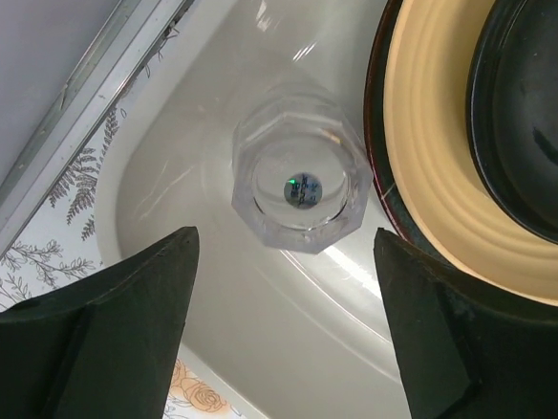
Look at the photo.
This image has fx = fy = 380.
Measure the gap from the fingertips to the tan plate @ (421, 151). I need it in inches. 2.7 inches.
How much reach is still needed along the approach axis to get level with the black bowl @ (546, 103) in inches? 1.6 inches.
Does the black bowl @ (546, 103) sit on the left-hand side of the gripper in this picture? (Y/N) N.
